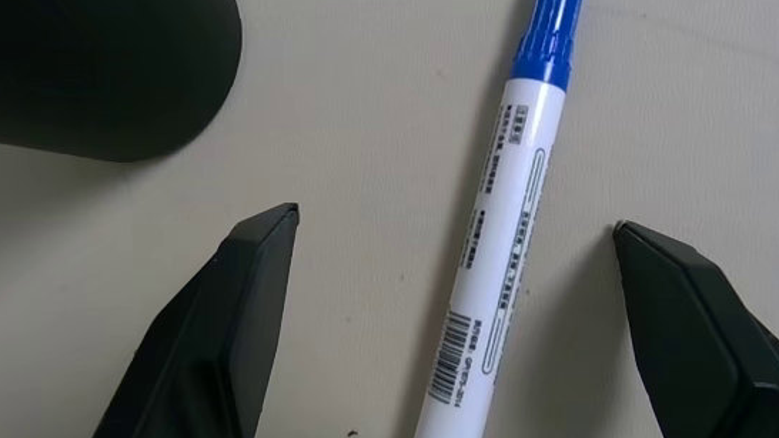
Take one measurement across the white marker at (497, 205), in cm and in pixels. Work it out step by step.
Physical size ≈ 1.4 cm
Edges: (476, 200), (535, 215)
Size in pixels = √((535 − 476)² + (215 − 200)²) = 61 px
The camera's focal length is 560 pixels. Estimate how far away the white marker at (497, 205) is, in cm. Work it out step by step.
Depth = focal length × physical size / size in pixels = 560 × 1.4 / 61 = 12.9 cm
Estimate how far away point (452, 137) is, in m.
0.141
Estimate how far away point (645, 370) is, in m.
0.104
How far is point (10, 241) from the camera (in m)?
0.163
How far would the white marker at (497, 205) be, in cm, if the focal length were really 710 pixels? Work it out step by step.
Depth = focal length × physical size / size in pixels = 710 × 1.4 / 61 = 16.3 cm
